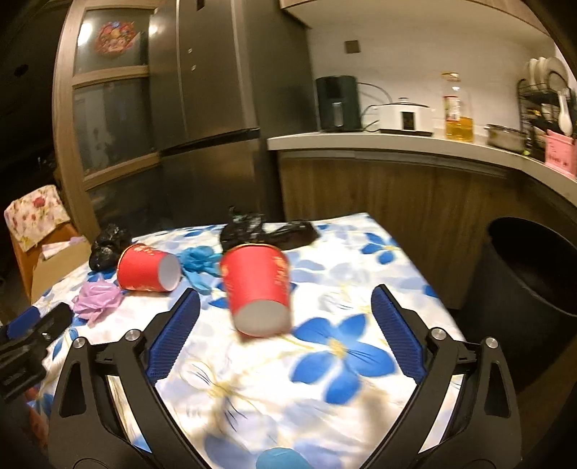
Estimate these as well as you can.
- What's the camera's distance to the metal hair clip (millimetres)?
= Not in frame.
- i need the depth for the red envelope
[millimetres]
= Can't see any red envelope.
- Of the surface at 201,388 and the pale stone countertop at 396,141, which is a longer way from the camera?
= pale stone countertop at 396,141
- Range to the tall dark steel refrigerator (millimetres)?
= 701
